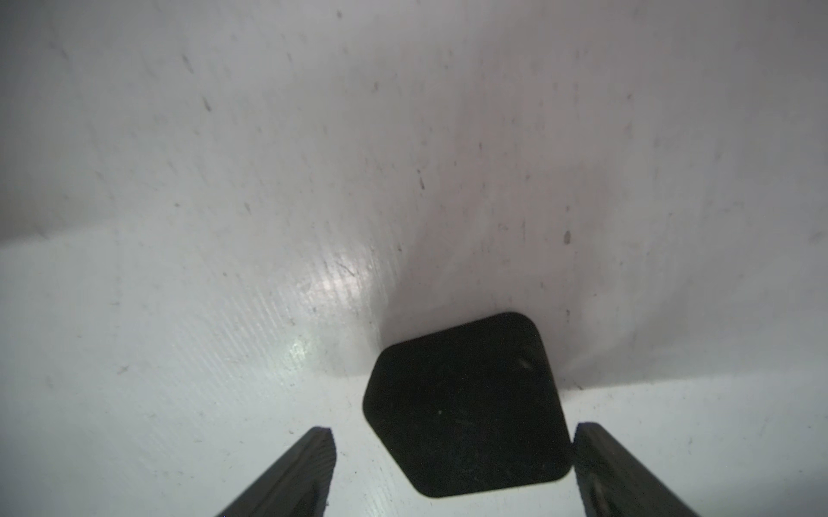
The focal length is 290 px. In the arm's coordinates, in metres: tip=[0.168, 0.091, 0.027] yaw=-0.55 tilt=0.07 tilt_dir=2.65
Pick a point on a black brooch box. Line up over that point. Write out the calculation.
Black brooch box: pixel (465, 403)
Going straight down, the gripper lands at: (436, 435)
Error right in the picture ≈ 0.009 m
Error up in the picture ≈ 0.022 m
Picture right, in the arm's axes = (cos(yaw), sin(yaw)) = (cos(-0.55), sin(-0.55)) = (0.853, -0.523)
Picture up, in the arm's axes = (-sin(yaw), cos(yaw)) = (0.523, 0.853)
Move = error right × picture right + error up × picture up = 0.009 × (0.853, -0.523) + 0.022 × (0.523, 0.853) = (0.019, 0.014) m
Goal = tip + move = (0.168, 0.091) + (0.019, 0.014) = (0.187, 0.105) m
Length of the move = √(0.019² + 0.014²) = 0.024 m
Lined up before the move (within 0.02 m)? 0.024 ≥ 0.02, so no
